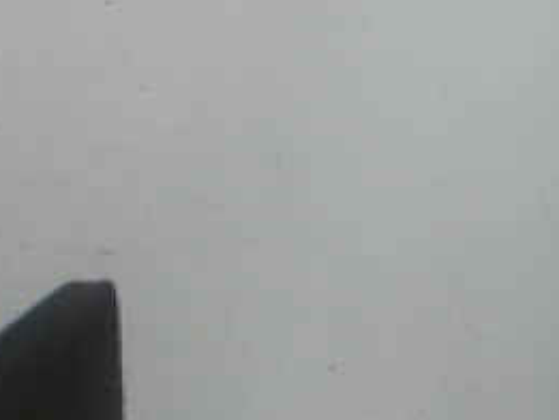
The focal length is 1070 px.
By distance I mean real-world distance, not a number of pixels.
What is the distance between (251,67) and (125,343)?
0.138m

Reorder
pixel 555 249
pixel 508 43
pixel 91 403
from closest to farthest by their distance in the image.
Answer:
1. pixel 91 403
2. pixel 555 249
3. pixel 508 43

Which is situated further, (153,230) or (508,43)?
(508,43)

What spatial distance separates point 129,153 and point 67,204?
0.032m

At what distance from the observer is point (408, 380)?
391mm

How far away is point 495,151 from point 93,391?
1.155 feet

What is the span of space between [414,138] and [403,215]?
4.0cm

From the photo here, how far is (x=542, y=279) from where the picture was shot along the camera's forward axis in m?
0.411

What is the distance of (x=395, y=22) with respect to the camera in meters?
0.490

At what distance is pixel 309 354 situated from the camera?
15.70 inches

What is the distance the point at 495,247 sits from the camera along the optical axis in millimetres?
420

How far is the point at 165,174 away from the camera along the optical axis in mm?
446

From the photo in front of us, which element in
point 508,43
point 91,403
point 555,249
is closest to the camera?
point 91,403

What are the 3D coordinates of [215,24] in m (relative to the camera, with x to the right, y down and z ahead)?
(-0.030, -0.085, 0.492)

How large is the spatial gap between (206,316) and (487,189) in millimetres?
123

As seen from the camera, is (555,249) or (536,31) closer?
(555,249)

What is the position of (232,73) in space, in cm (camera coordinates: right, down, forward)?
(-2.1, -6.0, 47.5)

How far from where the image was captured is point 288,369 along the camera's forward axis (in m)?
0.396

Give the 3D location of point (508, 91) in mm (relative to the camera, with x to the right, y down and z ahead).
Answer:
(101, -52, 465)

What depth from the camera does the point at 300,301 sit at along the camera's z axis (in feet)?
1.348

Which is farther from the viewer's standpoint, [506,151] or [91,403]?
[506,151]

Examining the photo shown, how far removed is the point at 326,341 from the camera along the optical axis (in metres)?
0.401

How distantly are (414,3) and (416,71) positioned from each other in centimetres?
4.3
